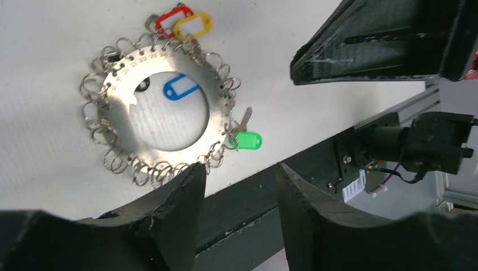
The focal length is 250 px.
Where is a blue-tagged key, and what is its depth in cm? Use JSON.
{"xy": [181, 86], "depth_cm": 27.7}
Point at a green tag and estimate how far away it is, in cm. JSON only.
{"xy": [249, 138], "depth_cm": 32.0}
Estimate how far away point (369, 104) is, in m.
0.46
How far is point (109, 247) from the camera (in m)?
0.05
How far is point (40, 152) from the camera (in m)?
0.21
